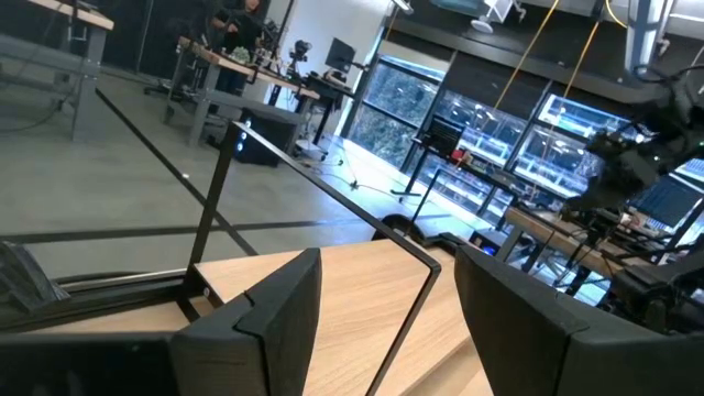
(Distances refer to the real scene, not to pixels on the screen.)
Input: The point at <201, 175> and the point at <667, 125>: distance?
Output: 2.72 m.
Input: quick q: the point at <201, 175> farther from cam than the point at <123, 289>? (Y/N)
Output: Y.
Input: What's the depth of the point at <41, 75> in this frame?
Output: 2.57 m.
